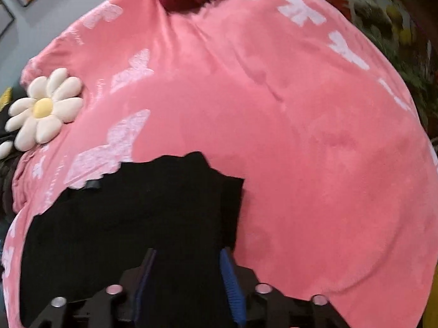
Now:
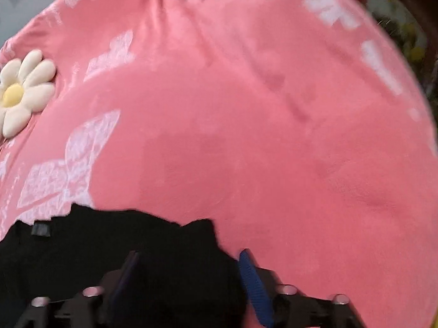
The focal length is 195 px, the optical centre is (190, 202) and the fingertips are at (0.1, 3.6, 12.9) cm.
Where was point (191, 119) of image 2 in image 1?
[205, 112]
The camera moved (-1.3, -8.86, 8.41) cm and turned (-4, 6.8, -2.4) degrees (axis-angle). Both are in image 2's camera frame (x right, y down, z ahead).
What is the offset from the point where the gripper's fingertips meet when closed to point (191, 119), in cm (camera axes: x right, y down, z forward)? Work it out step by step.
Same point in image 1: (205, 112)
Lens distortion: too large to triangulate
Estimated depth ≈ 24.8 cm
Right of the camera ≈ 0.1 cm
Down from the camera ≈ -11.2 cm
Offset = (right, down, depth) − fingertips = (0.1, -11.2, 24.8) − (0.1, 3.6, 12.9) = (0.0, -14.8, 11.9) cm
If I closed now, would that point be between the fingertips? no
